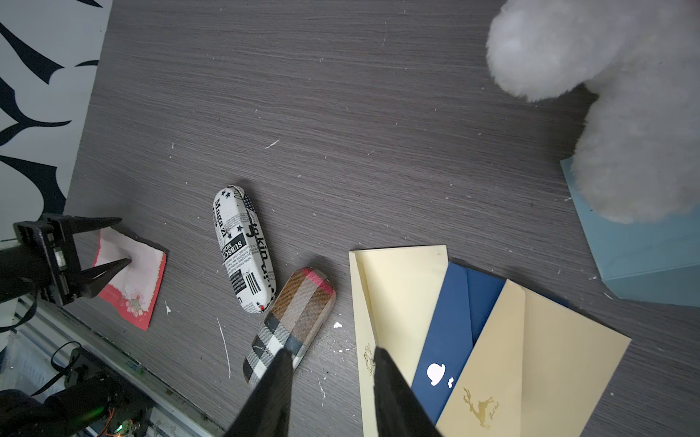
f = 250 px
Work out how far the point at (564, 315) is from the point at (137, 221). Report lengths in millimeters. ~583 millimetres
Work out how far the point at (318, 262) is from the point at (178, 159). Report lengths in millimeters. ~283 millimetres
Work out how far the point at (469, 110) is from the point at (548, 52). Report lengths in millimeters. ~126 millimetres
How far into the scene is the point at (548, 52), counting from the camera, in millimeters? ~143 millimetres
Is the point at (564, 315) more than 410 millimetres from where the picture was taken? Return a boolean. False
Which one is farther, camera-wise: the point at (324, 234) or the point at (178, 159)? The point at (178, 159)
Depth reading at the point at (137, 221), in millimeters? ~413 millimetres
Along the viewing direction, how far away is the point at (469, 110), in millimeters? ~266 millimetres
